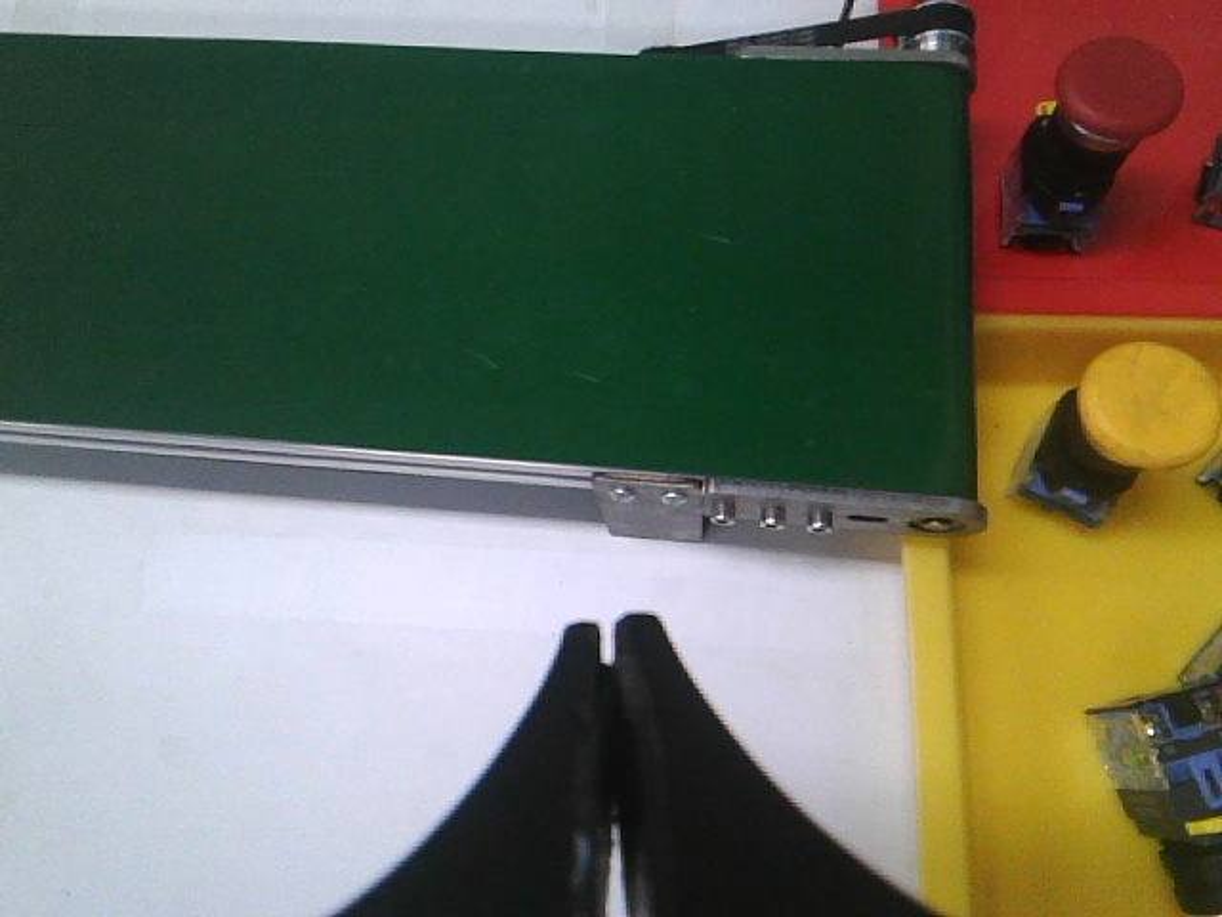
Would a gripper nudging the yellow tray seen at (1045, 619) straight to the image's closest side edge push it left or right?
Right.

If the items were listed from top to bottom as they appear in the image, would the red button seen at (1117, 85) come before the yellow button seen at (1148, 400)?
Yes.

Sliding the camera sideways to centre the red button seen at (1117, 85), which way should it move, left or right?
Right.

